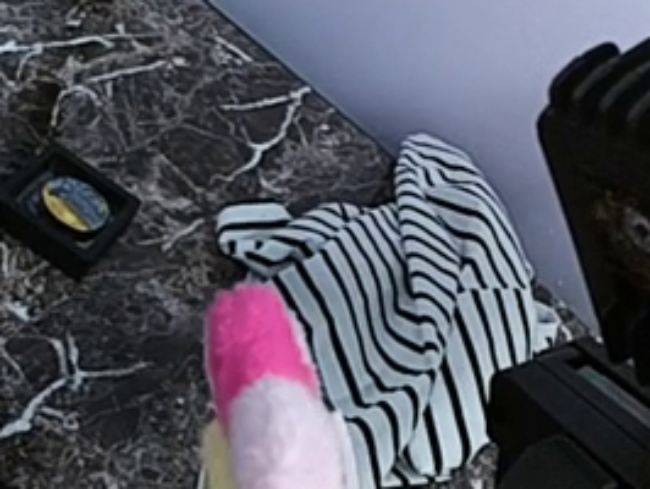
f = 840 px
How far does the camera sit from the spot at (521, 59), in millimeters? approx. 710 mm
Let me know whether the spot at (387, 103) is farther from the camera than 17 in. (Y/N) Y
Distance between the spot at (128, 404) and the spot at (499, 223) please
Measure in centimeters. approx. 31.4 cm
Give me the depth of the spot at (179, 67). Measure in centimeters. approx. 66.0 cm
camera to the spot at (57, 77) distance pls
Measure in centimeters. approx. 57.5 cm
